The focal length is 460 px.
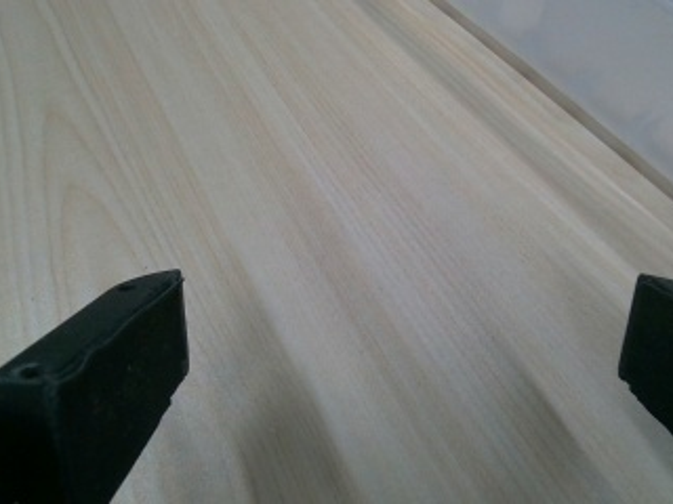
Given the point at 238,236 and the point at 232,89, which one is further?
the point at 232,89

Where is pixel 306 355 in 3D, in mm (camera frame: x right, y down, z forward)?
(-8, 28, 122)

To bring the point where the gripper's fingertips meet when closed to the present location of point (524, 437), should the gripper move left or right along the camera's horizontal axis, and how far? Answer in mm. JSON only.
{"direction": "right", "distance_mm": 32}

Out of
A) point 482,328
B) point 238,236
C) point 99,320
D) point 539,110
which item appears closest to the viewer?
point 99,320

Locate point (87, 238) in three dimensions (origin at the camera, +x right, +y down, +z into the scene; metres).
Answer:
(-0.078, -0.004, 0.146)

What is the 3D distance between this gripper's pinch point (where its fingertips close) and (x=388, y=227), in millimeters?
33

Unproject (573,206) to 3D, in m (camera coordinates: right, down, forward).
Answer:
(0.075, -0.014, 0.142)

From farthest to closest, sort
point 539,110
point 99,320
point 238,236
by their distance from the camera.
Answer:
1. point 539,110
2. point 238,236
3. point 99,320

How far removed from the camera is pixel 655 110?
130 millimetres

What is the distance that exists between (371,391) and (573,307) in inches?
2.41

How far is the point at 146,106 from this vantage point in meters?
0.176

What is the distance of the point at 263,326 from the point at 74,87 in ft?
0.437

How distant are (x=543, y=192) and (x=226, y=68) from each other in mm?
131

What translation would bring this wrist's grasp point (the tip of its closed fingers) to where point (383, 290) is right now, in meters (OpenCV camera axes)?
(0.000, 0.005, 0.019)

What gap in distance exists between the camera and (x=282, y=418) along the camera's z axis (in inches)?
4.49

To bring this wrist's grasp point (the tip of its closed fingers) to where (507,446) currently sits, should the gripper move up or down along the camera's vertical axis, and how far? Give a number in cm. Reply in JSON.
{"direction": "down", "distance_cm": 4.0}

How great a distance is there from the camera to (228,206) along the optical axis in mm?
149

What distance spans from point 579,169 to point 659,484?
9.5 centimetres

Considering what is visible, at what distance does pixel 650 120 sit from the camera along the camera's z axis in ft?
0.438

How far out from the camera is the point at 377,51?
7.33 inches

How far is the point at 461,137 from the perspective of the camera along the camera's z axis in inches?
6.27

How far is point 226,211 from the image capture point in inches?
5.84

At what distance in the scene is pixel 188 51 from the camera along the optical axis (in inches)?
7.60

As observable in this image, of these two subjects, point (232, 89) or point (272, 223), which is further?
point (232, 89)

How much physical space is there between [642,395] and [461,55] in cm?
14.7

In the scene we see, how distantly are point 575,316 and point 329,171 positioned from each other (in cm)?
8.8
